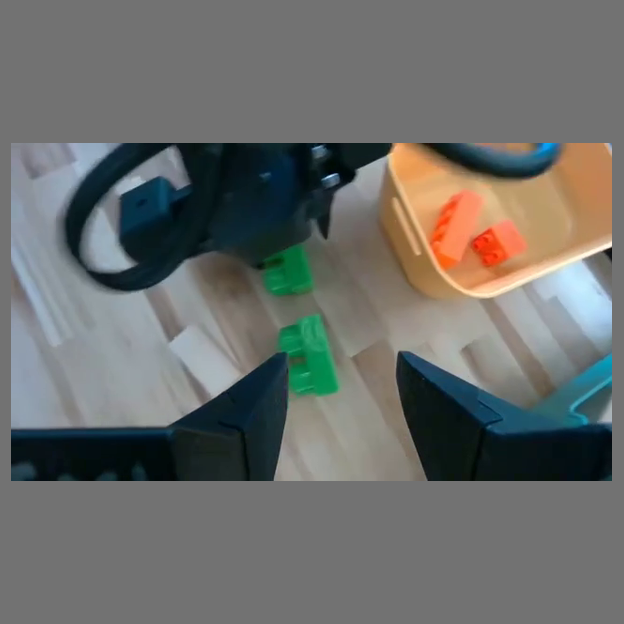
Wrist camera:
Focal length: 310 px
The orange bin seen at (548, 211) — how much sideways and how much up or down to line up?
Right: 8.7 inches; up: 1.8 inches.

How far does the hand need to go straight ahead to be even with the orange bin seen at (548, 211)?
8.8 inches.

